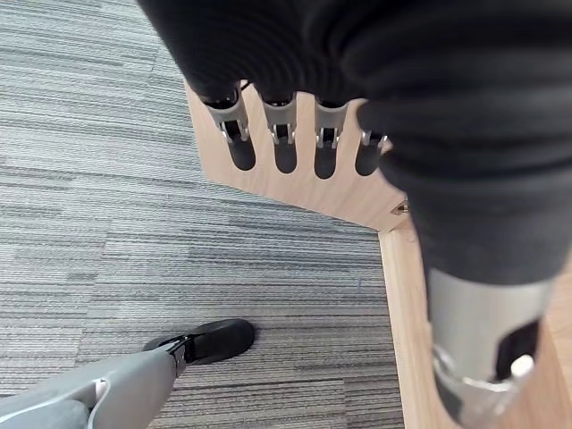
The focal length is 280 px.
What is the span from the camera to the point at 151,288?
1.680 ft

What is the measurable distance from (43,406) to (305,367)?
1.337 feet

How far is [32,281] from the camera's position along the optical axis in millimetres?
484

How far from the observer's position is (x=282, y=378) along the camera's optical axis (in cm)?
50.2

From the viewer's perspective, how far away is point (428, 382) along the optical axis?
1.632 ft

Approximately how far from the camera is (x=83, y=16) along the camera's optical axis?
2.369 feet

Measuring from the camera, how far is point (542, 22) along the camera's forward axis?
0.123ft

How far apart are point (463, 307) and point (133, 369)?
0.971ft

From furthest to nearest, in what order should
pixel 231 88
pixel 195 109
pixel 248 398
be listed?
pixel 248 398 > pixel 195 109 > pixel 231 88

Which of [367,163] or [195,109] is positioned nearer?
[367,163]

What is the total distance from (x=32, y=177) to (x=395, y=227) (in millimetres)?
737

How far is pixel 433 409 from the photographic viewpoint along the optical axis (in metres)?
0.484

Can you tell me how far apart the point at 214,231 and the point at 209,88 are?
1.628ft

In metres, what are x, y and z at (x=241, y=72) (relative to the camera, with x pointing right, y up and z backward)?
(-0.014, 0.045, -0.079)

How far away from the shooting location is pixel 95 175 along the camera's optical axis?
567 mm

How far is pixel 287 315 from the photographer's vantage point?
0.540 meters

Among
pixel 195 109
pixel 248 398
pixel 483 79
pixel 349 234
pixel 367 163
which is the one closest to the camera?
pixel 483 79

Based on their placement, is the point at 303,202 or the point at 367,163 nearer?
the point at 367,163

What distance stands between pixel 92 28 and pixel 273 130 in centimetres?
87.7

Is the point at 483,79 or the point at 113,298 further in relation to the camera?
the point at 113,298

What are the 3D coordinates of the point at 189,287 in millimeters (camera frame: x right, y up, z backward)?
(-191, -105, -524)

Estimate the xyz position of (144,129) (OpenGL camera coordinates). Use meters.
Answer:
(-0.329, 0.229, -0.628)

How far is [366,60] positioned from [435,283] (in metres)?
0.055
